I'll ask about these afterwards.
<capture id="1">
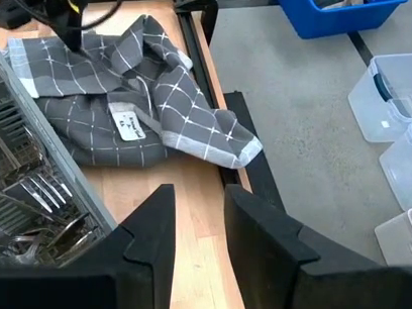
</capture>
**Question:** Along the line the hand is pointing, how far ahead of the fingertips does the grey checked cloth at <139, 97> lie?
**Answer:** 36.9 cm

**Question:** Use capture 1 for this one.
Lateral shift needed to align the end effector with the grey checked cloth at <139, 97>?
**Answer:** left: 5.0 cm

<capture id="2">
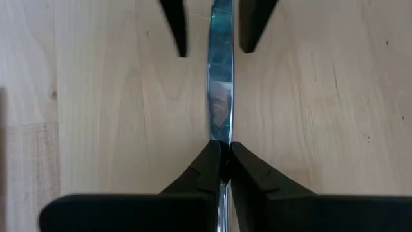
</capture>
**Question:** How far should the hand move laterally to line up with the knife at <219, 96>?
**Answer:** left: 0.3 cm

